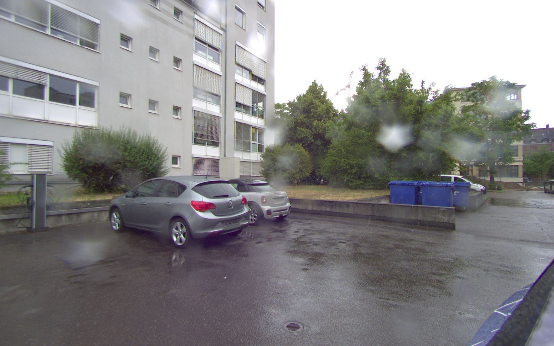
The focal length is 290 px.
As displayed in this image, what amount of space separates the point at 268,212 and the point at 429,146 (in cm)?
1430

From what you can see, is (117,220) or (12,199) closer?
(117,220)

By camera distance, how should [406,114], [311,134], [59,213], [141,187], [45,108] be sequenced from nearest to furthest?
[141,187] < [59,213] < [45,108] < [406,114] < [311,134]

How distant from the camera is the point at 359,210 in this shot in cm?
928

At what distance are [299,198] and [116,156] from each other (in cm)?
683

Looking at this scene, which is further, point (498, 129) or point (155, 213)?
point (498, 129)

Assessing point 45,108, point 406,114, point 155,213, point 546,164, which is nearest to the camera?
point 155,213

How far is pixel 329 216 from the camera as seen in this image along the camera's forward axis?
31.5 feet

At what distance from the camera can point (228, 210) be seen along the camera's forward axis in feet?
20.8

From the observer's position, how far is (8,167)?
32.3 ft

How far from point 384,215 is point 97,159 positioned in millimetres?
9885

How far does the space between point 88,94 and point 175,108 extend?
4772 millimetres

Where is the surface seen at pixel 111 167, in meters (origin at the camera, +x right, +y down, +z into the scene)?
(-5.90, -0.07, 10.44)

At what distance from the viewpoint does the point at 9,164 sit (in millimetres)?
9472

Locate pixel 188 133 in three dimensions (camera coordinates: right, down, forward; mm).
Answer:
(-5655, -2365, 19129)

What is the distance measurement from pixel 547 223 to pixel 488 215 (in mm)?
1730

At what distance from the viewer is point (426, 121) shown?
643 inches

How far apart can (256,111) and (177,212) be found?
68.1 ft

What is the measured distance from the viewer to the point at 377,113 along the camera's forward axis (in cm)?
1739

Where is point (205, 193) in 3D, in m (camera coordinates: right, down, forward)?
(-1.45, 0.49, 6.07)

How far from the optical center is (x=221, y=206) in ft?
20.2

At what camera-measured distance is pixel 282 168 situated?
21.0m

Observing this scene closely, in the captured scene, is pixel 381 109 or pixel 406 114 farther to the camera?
pixel 381 109
